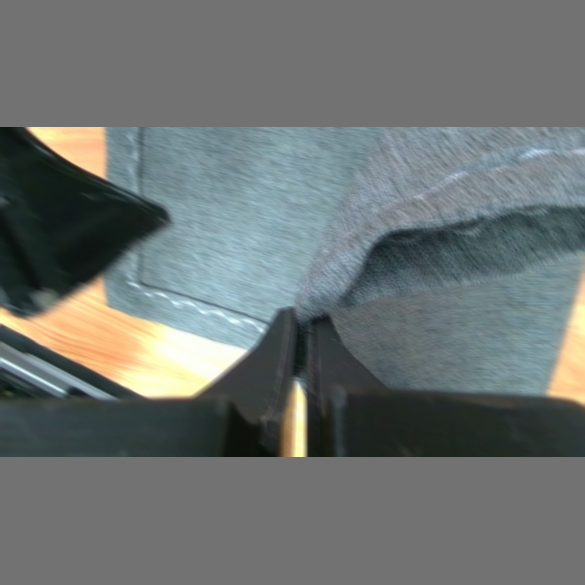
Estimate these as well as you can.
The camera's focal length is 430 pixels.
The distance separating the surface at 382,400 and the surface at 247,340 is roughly 29 centimeters.
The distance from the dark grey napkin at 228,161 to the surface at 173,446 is 26 centimeters.
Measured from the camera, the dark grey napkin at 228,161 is 27 centimeters away.
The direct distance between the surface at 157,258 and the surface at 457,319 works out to 21 centimeters.
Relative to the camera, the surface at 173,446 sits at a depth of 3 centimeters.
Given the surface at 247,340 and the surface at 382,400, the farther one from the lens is the surface at 247,340.
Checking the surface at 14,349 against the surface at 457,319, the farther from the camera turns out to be the surface at 14,349.
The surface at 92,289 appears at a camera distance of 35 centimeters.
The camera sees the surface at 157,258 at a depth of 32 centimeters.
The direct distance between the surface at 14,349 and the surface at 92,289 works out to 14 centimeters.
